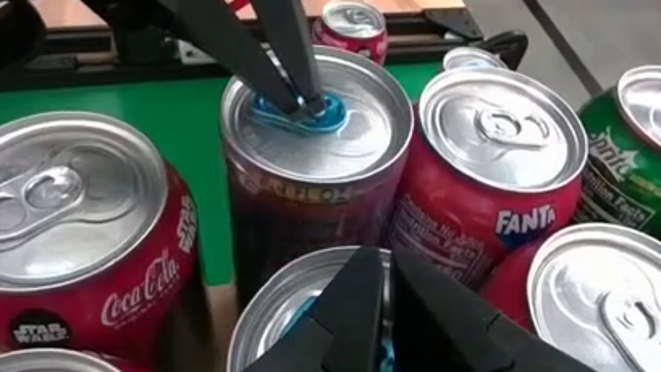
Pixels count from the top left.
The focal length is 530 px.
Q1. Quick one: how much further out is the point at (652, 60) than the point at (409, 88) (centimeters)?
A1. 152.6

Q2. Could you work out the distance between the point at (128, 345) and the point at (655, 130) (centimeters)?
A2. 17.0

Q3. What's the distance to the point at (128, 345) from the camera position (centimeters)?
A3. 13.1

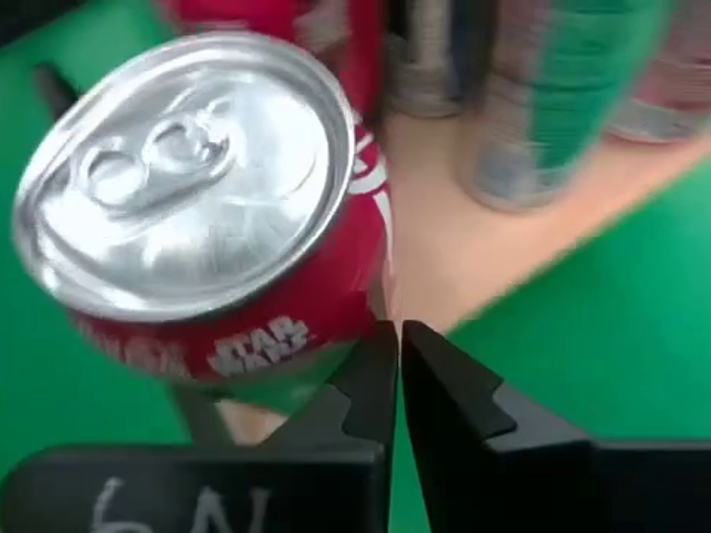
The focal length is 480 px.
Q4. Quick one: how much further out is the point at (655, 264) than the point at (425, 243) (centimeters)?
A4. 12.5

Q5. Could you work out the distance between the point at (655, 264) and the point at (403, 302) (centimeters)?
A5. 23.1

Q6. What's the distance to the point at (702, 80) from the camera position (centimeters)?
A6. 16.0

